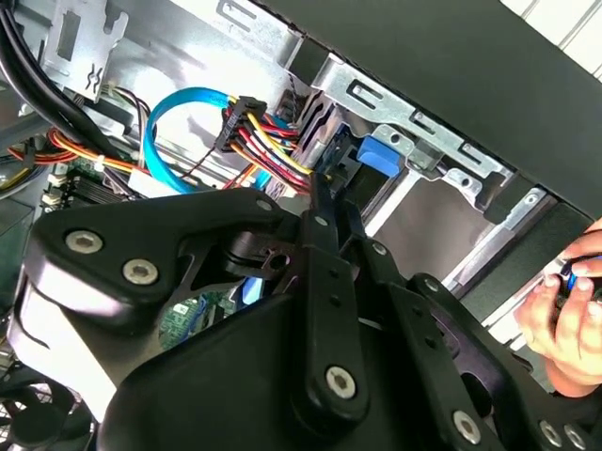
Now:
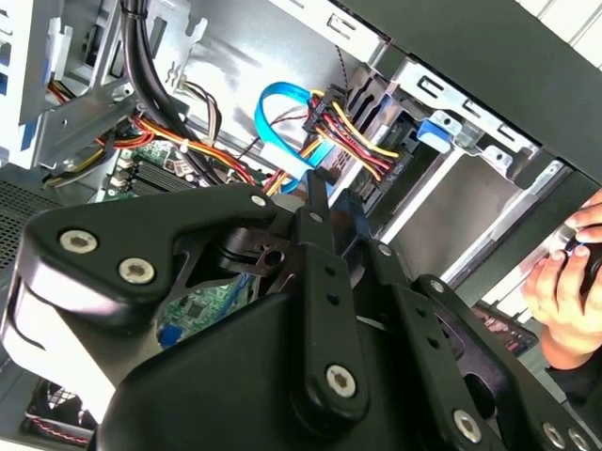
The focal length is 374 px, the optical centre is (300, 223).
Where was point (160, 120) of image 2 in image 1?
[69, 134]
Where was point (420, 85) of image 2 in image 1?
[351, 91]
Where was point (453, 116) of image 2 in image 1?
[402, 132]
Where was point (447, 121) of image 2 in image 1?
[395, 138]
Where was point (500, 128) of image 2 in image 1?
[462, 147]
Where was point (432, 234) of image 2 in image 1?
[401, 264]
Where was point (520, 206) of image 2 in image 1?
[494, 243]
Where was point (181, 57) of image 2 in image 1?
[101, 59]
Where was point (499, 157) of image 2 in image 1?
[464, 182]
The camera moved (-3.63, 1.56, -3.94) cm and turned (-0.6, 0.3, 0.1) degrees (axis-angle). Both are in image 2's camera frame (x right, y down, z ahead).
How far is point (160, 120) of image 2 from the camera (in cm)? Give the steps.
In image 1: (69, 134)
Lens distortion: small
With the camera's turn undone = (69, 134) rotated by (0.6, -0.3, -0.1) degrees = (66, 130)
Shift in x = 66 - 160 = -94 px
Pixels from centre = 66 - 300 = -234 px
Depth = (focal length * move right - pixels from centre * move ahead) / shift = (374 * (-3.63) - (-234) * (-3.94)) / (-94) = (-1357.62 - 921.96) / (-94) = -2279.58 / (-94) = 24.3 cm
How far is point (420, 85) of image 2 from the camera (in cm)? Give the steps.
In image 1: (351, 91)
Lens distortion: small
With the camera's turn undone = (351, 91) rotated by (0.6, -0.3, -0.1) degrees = (349, 87)
Shift in x = 349 - 420 = -71 px
Pixels from centre = 349 - 300 = 49 px
Depth = (focal length * move right - pixels from centre * move ahead) / shift = (374 * (-3.63) - 49 * (-3.94)) / (-71) = (-1357.62 - (-193.06)) / (-71) = -1164.56 / (-71) = 16.4 cm
